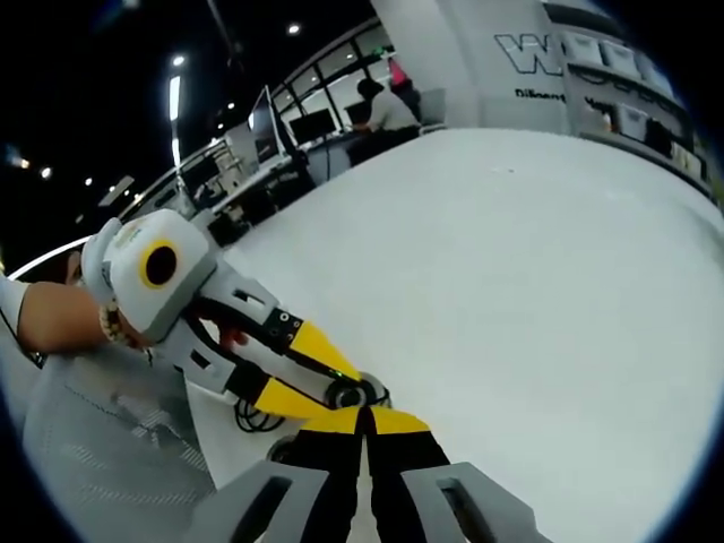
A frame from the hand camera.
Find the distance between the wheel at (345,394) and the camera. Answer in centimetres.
13.3 cm.
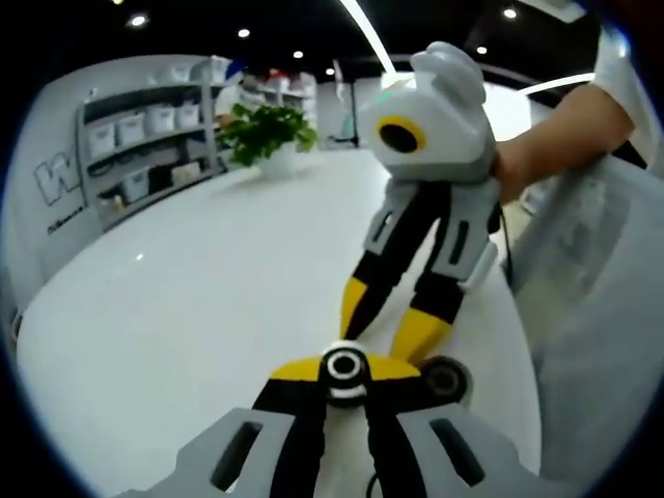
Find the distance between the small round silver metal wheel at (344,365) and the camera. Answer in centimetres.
12.0 cm.
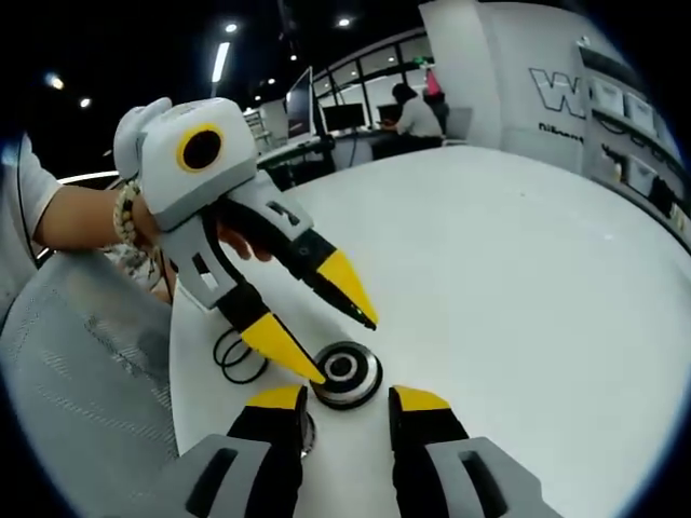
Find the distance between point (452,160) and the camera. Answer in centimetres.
59.5 cm.
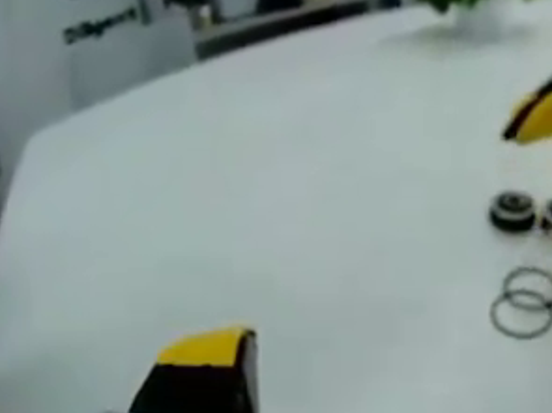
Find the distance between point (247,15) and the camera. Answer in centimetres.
227.1 cm.
